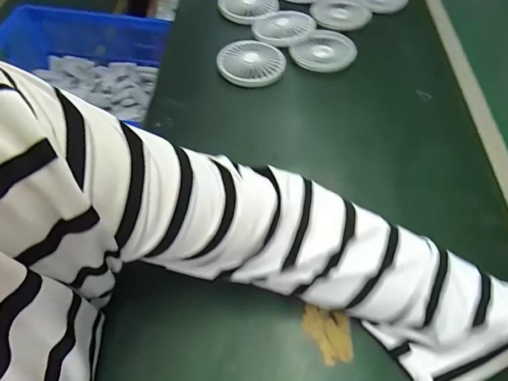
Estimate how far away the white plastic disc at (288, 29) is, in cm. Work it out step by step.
Opposite edges: (254, 37), (313, 19)
Real size ≈ 9.0 cm
Size in the image = √((313 - 254)² + (37 - 19)²) = 62 px
Focal length ≈ 370 px
Distance from the camera = focal length × real size / size in the image = 370 × 9.0 / 62 = 53.7 cm
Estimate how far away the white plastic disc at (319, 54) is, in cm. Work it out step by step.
Opposite edges: (289, 47), (355, 59)
Real size ≈ 9.4 cm
Size in the image = √((355 - 289)² + (59 - 47)²) = 67 px
Distance from the camera = focal length × real size / size in the image = 370 × 9.4 / 67 = 51.9 cm
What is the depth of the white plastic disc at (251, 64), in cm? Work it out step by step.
Opposite edges: (216, 64), (286, 64)
Real size ≈ 9.4 cm
Size in the image = 286 - 216 = 70 px
Distance from the camera = focal length × real size / size in the image = 370 × 9.4 / 70 = 49.7 cm
